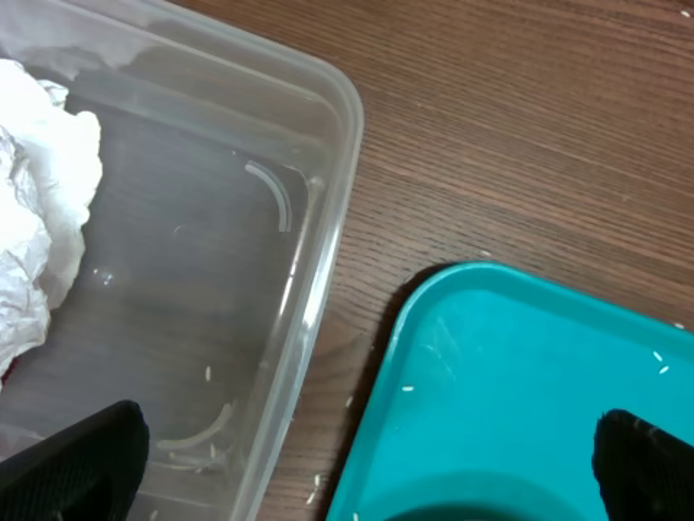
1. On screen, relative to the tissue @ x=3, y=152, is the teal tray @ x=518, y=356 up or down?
Down
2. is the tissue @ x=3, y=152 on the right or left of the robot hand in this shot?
Left
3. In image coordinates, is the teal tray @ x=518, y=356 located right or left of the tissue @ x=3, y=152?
Right
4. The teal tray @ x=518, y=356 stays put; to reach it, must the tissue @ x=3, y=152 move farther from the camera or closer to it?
Farther
